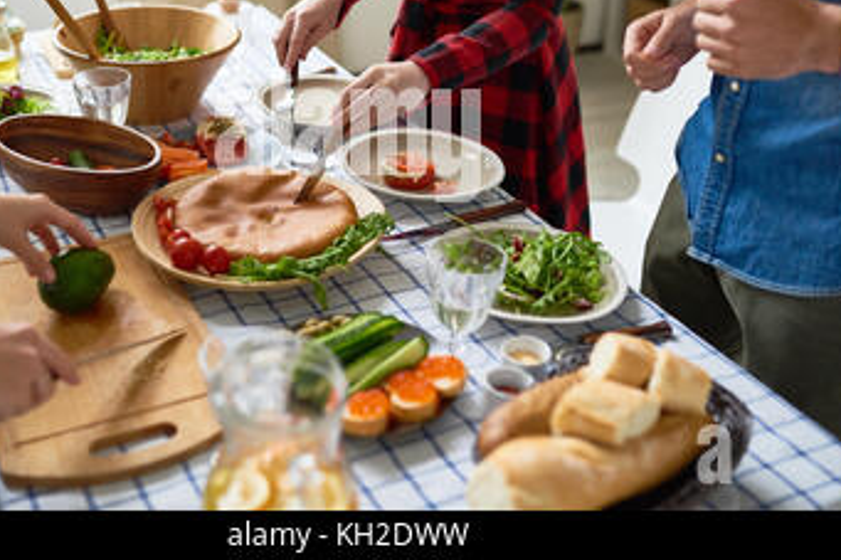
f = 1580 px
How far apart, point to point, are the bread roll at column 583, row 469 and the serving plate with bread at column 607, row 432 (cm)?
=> 5
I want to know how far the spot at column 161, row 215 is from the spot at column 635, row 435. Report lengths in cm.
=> 79
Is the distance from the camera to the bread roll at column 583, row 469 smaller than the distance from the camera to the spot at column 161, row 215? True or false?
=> True
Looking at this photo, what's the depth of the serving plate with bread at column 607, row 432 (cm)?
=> 167
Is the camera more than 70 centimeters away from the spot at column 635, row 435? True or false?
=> True
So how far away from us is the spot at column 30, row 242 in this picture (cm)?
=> 194
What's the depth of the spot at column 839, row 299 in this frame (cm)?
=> 210
